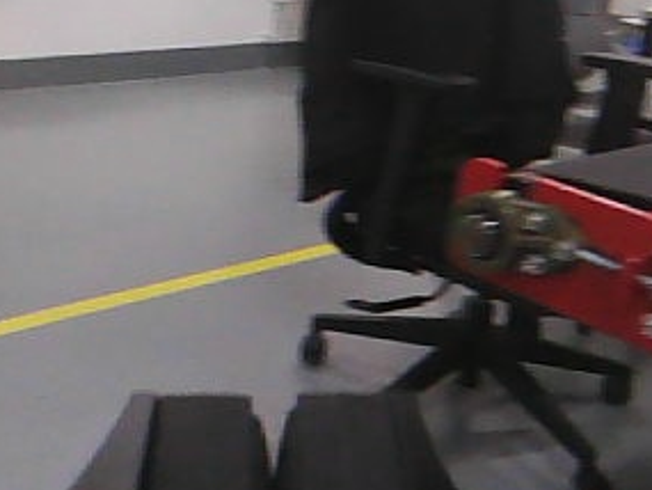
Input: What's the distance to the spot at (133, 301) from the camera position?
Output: Roughly 2.38 m.
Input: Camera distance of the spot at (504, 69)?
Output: 2.11 m or so.
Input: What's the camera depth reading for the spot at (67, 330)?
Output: Roughly 2.21 m from the viewpoint.
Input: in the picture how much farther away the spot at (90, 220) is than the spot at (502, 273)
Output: Just about 1.89 m.
